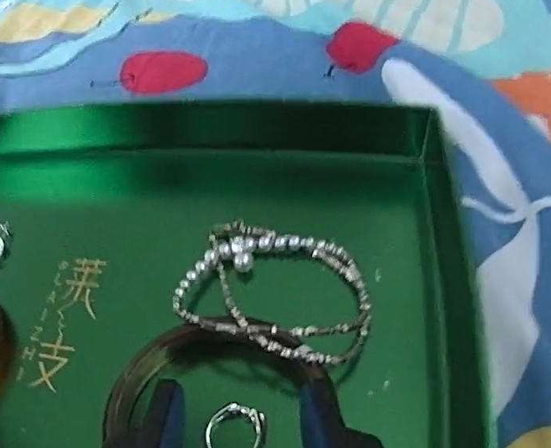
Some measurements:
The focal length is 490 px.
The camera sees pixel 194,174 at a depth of 0.236 meters.
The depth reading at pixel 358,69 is 0.280 meters.
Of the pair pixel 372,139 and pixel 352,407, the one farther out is pixel 372,139.
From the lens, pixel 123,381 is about 0.153 meters away.
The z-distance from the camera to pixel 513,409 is 0.140 meters.
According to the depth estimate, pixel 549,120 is 0.242 meters from the camera.
